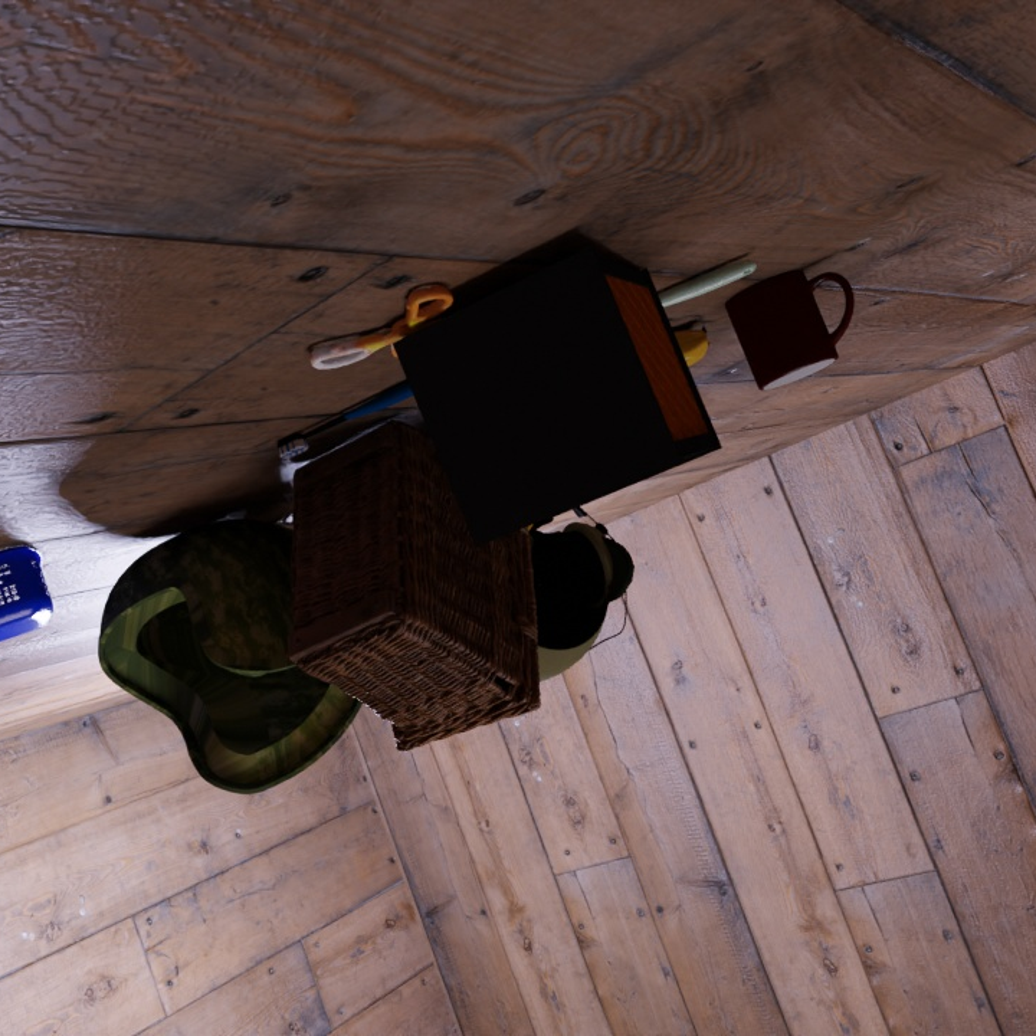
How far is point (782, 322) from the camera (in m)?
1.121
